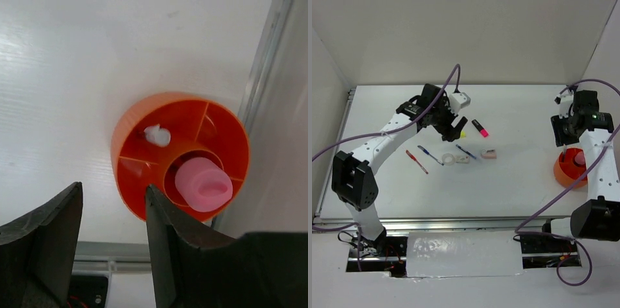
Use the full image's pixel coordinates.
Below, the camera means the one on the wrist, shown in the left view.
Please identify which of the pink tube at column 202, row 183 and the orange cup at column 133, row 142 is nearest the camera.
A) the orange cup B) the pink tube
Answer: B
the pink tube at column 202, row 183 how wide
A) 0.040 metres B) 0.061 metres C) 0.026 metres
Answer: A
